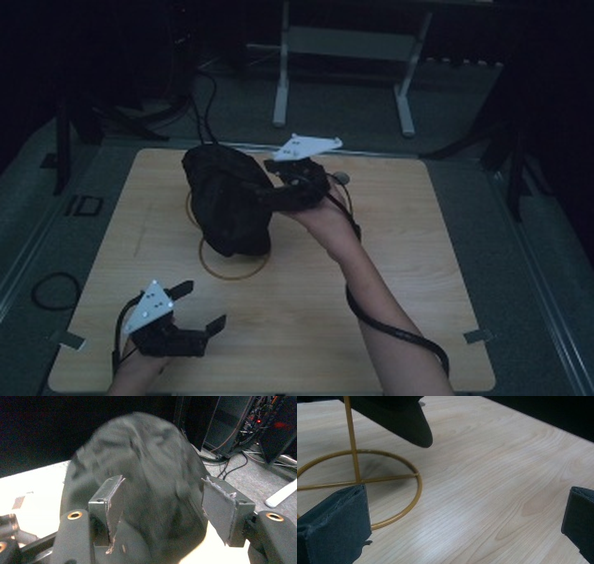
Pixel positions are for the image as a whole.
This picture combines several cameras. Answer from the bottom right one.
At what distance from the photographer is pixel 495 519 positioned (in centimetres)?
24.4

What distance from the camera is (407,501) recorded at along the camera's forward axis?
0.248 metres

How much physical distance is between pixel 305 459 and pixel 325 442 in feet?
0.170

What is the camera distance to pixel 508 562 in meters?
0.200

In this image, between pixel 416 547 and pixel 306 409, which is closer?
pixel 416 547

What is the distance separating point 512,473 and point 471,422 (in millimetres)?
207

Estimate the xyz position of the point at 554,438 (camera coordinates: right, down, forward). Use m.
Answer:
(0.259, -0.099, 0.483)

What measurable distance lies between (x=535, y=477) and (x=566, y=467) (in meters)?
0.091

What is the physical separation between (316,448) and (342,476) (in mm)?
89

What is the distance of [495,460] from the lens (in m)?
0.358

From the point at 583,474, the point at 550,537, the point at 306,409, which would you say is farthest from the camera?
the point at 306,409

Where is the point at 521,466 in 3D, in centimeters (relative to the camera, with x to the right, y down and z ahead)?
(13.3, -2.4, 35.5)

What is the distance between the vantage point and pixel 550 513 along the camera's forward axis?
0.267m

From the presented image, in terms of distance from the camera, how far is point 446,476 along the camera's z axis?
0.301 m

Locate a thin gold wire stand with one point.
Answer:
[352,440]

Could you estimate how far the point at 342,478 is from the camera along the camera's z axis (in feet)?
0.875

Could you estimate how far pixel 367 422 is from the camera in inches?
16.07
